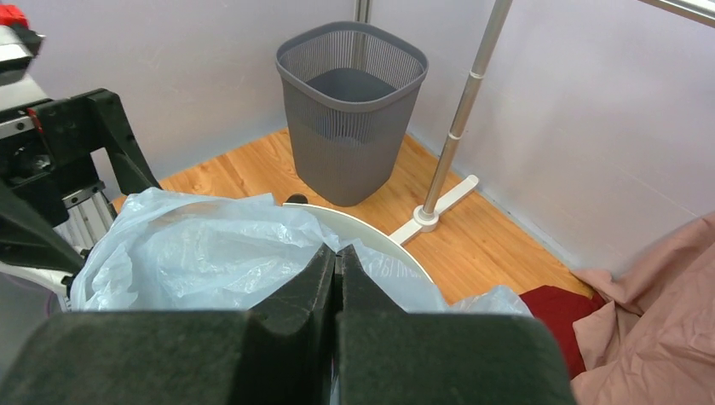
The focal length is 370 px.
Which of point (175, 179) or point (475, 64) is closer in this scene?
point (475, 64)

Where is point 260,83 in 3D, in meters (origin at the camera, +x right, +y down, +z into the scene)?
(-0.239, -0.293, 0.893)

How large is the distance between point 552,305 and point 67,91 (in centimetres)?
98.8

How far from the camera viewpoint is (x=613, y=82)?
23.09 inches

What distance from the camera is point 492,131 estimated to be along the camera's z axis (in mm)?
810

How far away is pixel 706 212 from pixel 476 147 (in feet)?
1.376

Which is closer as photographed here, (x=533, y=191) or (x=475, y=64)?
(x=475, y=64)

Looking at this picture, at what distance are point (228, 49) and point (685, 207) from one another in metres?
0.897

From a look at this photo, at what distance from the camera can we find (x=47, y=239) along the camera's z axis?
24.9 cm

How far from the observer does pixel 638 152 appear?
1.984ft

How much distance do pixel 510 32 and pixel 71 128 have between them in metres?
0.692

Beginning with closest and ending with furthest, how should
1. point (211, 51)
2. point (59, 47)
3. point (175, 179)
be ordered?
point (59, 47)
point (211, 51)
point (175, 179)

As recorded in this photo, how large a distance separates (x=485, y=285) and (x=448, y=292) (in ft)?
0.261

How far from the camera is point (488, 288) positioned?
73.4cm

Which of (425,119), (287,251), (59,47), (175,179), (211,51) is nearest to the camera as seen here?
(287,251)

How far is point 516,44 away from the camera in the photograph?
678 mm

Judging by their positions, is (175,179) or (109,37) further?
(175,179)

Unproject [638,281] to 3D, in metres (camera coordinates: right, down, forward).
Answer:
(0.493, 0.139, 0.642)

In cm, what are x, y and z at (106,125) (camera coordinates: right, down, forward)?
(-21.1, -6.4, 30.1)

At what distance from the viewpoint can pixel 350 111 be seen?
59.2 centimetres

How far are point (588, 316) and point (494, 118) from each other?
431 mm

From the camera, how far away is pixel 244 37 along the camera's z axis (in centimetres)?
78.7

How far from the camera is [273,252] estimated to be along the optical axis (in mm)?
180
